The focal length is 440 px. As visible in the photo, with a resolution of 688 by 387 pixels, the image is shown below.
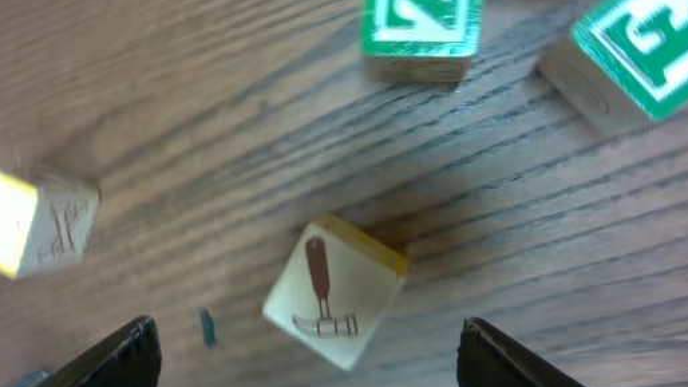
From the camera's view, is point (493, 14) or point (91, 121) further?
point (91, 121)

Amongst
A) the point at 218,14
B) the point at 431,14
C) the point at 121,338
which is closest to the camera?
the point at 121,338

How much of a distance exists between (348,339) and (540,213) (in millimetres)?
70

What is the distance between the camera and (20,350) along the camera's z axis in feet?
0.562

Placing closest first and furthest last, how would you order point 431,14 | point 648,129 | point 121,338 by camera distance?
1. point 121,338
2. point 431,14
3. point 648,129

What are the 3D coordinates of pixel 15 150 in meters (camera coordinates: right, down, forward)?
(-0.138, -0.018, 0.170)

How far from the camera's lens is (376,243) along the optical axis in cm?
14.2

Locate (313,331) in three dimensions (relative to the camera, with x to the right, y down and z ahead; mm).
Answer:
(-8, 38, 119)

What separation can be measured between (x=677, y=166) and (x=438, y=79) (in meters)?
0.072

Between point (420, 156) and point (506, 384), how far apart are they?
8.1cm

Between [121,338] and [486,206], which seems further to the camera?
[486,206]

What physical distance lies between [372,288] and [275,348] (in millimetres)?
57

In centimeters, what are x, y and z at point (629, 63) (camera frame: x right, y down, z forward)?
(6.6, -3.0, 10.5)

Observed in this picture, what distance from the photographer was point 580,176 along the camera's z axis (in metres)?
0.136

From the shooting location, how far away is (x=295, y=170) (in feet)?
0.492

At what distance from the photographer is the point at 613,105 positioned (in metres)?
0.114

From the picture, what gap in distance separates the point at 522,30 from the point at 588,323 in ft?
0.298

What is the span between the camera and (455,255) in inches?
5.59

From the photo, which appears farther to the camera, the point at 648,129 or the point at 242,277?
the point at 242,277

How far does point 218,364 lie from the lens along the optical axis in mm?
156

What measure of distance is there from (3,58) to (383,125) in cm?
16.3

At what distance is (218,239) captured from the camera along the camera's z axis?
0.155 metres

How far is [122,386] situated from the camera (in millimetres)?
74
